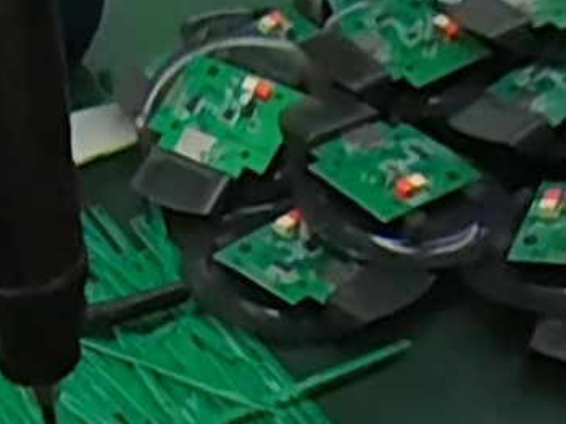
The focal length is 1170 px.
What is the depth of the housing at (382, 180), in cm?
47.8
